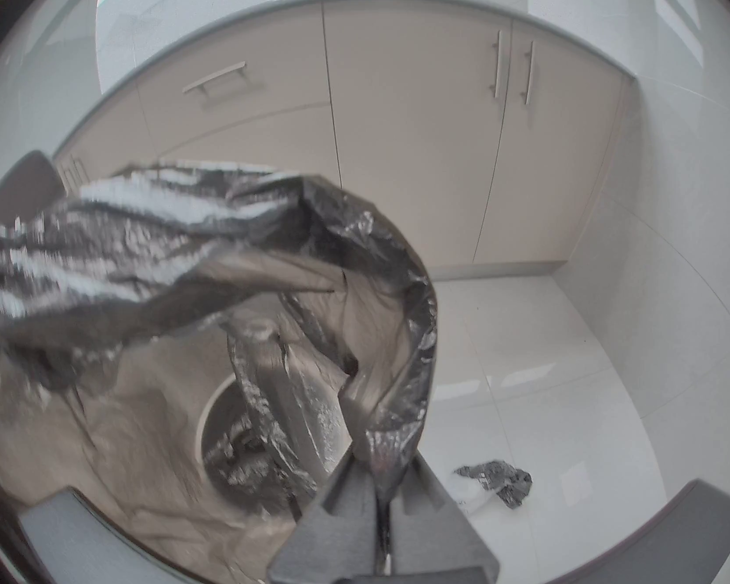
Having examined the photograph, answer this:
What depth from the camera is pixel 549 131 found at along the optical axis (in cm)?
37.3

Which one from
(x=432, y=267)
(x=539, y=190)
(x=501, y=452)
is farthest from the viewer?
(x=432, y=267)

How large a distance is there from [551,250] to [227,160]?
95.6 cm

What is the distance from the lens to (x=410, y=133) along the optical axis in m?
0.421

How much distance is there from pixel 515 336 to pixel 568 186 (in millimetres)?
464

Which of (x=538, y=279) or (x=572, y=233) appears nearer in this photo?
(x=572, y=233)

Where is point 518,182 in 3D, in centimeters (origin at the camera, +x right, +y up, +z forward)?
(38.3, 28.5, 47.5)

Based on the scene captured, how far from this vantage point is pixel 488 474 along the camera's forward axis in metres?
0.305

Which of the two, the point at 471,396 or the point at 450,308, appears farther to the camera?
the point at 450,308

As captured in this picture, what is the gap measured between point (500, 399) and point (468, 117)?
25.69 inches

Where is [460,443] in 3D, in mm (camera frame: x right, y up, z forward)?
(207, -332, 411)

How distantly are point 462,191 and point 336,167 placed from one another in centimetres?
30.5

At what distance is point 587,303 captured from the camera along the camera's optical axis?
0.573 meters

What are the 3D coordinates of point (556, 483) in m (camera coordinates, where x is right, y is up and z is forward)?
(0.417, -0.415, 0.292)

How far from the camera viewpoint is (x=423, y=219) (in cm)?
56.6

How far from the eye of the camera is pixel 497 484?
28.6cm

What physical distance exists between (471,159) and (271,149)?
447 mm

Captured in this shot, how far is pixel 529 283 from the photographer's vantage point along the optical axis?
74.6cm

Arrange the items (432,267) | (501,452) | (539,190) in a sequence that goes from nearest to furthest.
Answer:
1. (501,452)
2. (539,190)
3. (432,267)

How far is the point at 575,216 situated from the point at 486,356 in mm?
520

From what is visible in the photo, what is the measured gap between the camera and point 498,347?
573 millimetres

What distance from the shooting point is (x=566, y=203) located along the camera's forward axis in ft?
1.612

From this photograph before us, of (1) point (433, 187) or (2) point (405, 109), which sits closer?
(2) point (405, 109)
